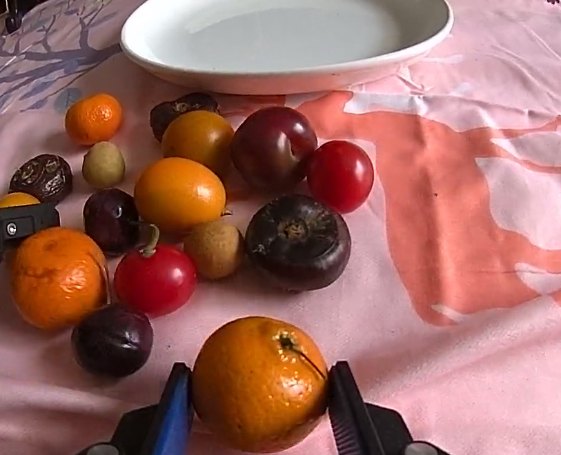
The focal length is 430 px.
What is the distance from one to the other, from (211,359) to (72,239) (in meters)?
0.092

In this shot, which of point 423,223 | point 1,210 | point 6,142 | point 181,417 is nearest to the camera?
point 181,417

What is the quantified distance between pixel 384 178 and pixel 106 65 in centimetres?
25.8

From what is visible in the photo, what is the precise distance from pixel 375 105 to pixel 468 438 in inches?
7.59

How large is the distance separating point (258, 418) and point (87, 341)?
7.6 cm

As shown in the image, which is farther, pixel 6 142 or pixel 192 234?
pixel 6 142

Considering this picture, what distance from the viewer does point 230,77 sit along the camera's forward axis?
0.224 meters

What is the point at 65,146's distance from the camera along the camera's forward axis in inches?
10.02

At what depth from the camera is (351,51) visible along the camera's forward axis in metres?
0.285

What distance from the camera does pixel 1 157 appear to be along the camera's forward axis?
0.853 feet

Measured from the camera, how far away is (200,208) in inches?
7.04

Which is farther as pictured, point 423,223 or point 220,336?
point 423,223

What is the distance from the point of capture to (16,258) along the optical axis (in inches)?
5.97

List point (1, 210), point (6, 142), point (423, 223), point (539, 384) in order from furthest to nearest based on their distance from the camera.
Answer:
point (6, 142) > point (423, 223) > point (1, 210) > point (539, 384)

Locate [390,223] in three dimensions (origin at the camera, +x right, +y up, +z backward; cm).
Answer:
(5.0, 0.2, -18.9)

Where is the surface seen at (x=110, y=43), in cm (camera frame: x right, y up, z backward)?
(-15.9, 17.8, -35.5)

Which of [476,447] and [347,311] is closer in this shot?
[476,447]

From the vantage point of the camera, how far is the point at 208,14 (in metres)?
0.353

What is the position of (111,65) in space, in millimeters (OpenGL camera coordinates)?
(-140, 140, -322)

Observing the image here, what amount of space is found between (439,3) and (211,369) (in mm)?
319

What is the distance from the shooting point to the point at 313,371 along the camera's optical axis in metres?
0.108

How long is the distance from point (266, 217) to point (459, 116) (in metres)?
0.147

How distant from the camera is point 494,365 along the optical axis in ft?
0.438
